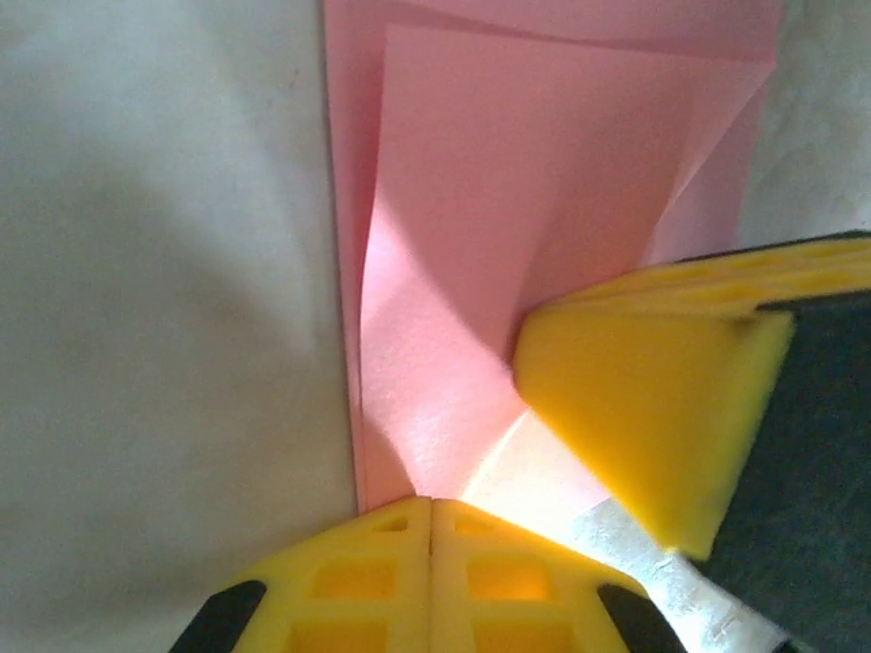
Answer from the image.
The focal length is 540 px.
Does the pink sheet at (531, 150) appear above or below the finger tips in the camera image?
above

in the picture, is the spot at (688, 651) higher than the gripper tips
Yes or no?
no

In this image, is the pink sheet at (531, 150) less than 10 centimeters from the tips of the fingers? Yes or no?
yes

